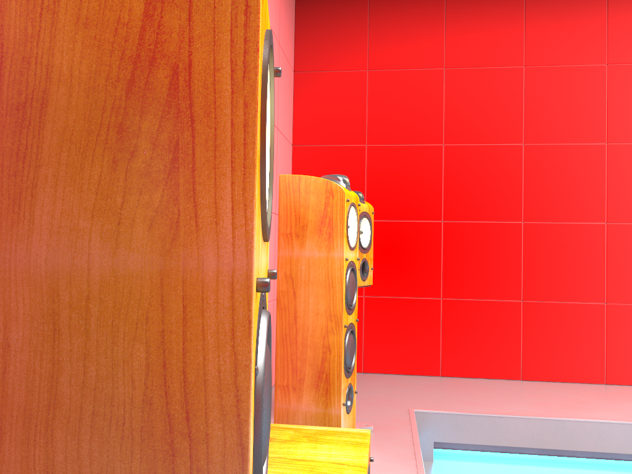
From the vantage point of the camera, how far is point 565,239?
3.44 metres

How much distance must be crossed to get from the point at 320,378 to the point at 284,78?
2181 mm

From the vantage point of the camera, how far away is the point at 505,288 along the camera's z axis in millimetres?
3479

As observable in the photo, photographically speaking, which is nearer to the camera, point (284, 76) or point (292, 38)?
point (284, 76)

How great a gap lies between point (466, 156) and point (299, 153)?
1.09 m

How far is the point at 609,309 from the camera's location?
11.1ft

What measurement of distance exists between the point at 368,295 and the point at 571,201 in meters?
1.41

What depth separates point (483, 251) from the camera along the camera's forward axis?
11.5ft

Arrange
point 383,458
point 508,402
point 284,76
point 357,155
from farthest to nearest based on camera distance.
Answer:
point 357,155 → point 284,76 → point 508,402 → point 383,458

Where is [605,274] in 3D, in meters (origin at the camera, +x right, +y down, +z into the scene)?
(1.80, 0.24, 3.41)

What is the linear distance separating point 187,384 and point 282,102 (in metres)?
3.15

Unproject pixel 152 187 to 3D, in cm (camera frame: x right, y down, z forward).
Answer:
(-10, -3, 33)

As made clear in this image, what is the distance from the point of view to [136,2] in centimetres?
33

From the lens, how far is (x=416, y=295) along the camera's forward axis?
3551mm

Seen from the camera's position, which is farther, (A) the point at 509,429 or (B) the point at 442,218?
(B) the point at 442,218

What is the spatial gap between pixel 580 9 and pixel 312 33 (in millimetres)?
1716

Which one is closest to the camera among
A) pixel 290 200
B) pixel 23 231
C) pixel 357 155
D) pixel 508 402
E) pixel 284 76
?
pixel 23 231

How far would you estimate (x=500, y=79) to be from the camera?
3524mm

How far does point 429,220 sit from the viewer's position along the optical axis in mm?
3555

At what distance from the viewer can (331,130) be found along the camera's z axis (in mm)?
3657

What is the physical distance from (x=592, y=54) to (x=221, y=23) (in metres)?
3.75

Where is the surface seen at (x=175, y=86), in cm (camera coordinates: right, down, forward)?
(-8, -9, 33)

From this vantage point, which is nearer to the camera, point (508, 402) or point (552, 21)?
point (508, 402)
